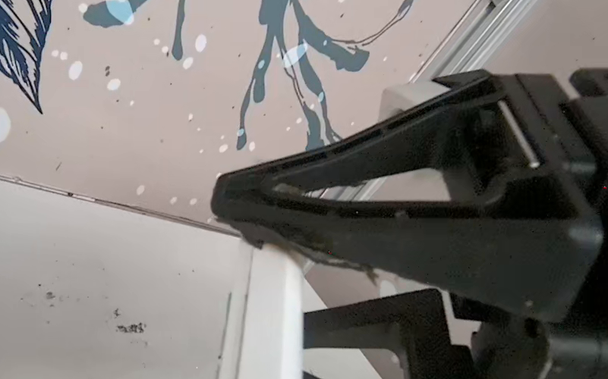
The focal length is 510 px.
Guess how far the surface at [269, 297] is from the lens. About 110 millimetres.
For this photo, is the surface at [136, 293] or the surface at [216, 166] closer to the camera? The surface at [136, 293].
I'd like to know the distance between the surface at [590, 136] and the surface at [136, 293]. About 332 millimetres.
need distance the surface at [216, 166] to the surface at [184, 137] About 66 millimetres.
Give the 3D distance separating the surface at [269, 297] and the surface at [209, 81]. About 425 millimetres.
How far away does the surface at [184, 137] sit from the point where this was shot? About 527 millimetres.
depth from camera for the surface at [209, 81] About 508 millimetres.
60 millimetres — is the surface at [590, 136] closer than that to the camera? True or false? False.
